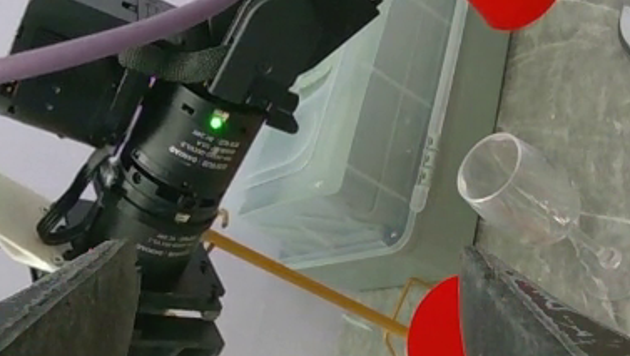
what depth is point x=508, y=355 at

10.8 centimetres

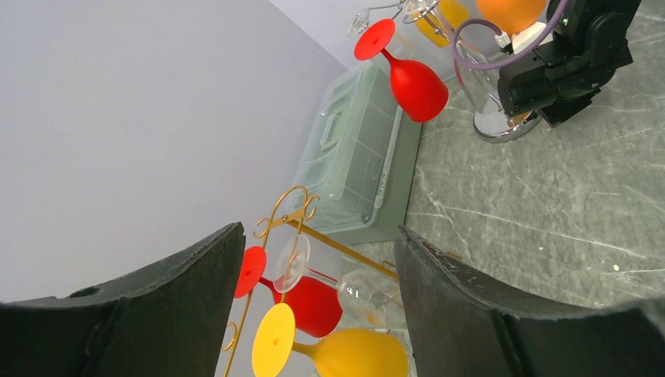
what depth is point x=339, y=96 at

83.8 centimetres

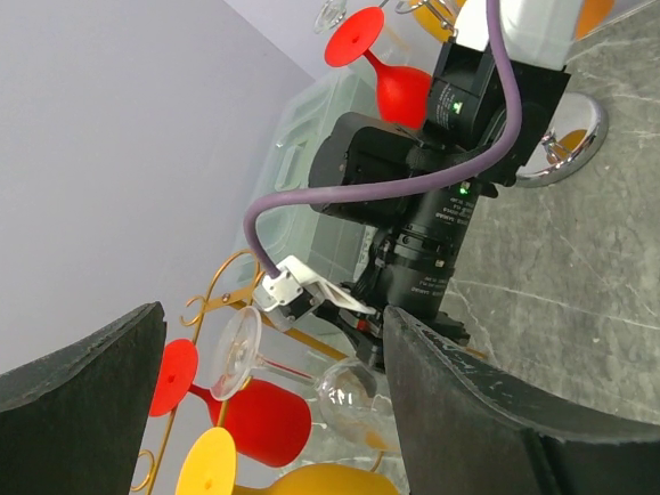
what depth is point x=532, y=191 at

69.6 centimetres

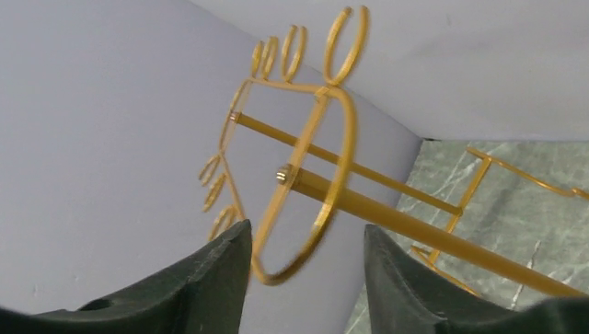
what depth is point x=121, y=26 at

55.7 centimetres

